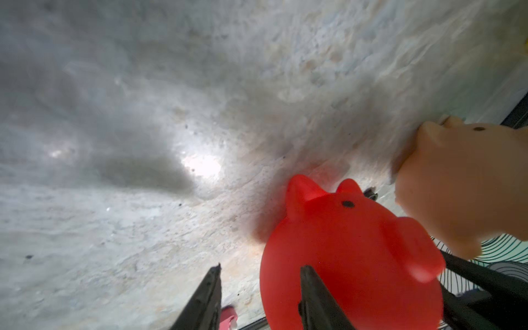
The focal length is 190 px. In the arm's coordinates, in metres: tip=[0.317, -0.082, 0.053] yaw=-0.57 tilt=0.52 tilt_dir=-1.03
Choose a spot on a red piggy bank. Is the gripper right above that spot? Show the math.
Red piggy bank: pixel (373, 255)
Where the gripper would land: (230, 209)
Offset right in the image ≈ 0.056 m
Offset up in the image ≈ 0.004 m
Image right, in the arm's axes = (cos(yaw), sin(yaw)) = (cos(-0.57), sin(-0.57)) = (0.842, -0.540)
Image up, in the arm's axes = (-sin(yaw), cos(yaw)) = (0.540, 0.842)
Move = offset right × image right + offset up × image up = 0.056 × (0.842, -0.540) + 0.004 × (0.540, 0.842) = (0.049, -0.027) m
Target = tip + move = (0.317, -0.082) + (0.049, -0.027) = (0.366, -0.109) m
Distance to move = √(0.049² + (-0.027)²) = 0.056 m
Lined up (within 0.02 m)? 0.056 ≥ 0.02, so no
